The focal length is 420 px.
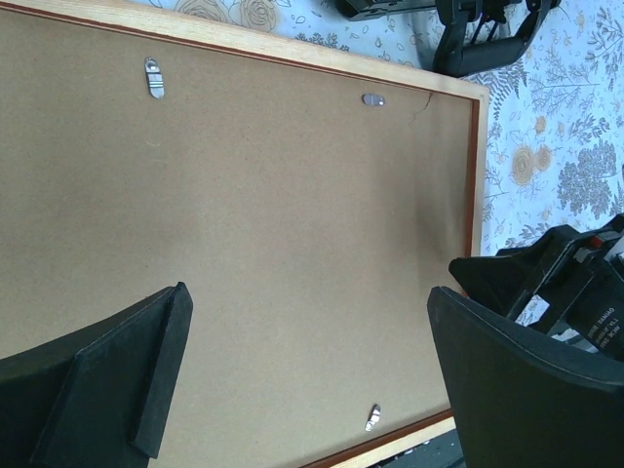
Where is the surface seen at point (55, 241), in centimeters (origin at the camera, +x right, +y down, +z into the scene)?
(-14.3, 0.4, 23.2)

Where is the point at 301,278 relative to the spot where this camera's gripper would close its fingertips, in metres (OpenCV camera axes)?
(-0.006, 0.013, 0.163)

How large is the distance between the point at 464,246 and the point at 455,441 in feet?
0.70

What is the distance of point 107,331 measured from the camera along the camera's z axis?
0.10 meters

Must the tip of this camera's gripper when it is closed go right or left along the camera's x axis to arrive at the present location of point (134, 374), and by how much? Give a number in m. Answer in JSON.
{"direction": "left", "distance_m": 0.043}

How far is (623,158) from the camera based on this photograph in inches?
23.29

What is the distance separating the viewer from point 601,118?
0.55 m

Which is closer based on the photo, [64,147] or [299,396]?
[64,147]

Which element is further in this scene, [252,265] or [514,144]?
[514,144]

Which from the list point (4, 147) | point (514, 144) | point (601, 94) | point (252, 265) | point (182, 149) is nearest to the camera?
point (4, 147)

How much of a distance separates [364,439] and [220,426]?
137 millimetres

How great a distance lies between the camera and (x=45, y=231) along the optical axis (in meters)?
0.23

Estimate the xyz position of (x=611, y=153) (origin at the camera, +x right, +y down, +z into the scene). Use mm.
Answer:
(415, -111, 572)

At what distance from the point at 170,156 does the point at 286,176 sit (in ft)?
0.27

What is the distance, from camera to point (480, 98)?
1.276 feet

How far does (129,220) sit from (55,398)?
191 mm

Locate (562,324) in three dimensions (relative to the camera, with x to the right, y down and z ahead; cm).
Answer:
(17.9, 6.5, 29.6)

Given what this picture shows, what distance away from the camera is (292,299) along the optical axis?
1.009ft

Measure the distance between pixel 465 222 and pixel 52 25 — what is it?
35.7 centimetres

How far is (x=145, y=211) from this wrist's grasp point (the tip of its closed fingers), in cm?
14.7

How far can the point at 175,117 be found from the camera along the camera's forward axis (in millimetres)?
256

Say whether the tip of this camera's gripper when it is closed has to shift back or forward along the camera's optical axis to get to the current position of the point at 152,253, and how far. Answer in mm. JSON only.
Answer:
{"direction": "forward", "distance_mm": 106}

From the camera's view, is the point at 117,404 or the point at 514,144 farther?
the point at 514,144

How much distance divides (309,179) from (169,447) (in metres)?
0.21

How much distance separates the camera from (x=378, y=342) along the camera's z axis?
1.185 ft

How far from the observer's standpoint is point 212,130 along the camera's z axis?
0.881 feet

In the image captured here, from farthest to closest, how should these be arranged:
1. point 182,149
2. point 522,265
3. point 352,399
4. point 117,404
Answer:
1. point 352,399
2. point 522,265
3. point 182,149
4. point 117,404
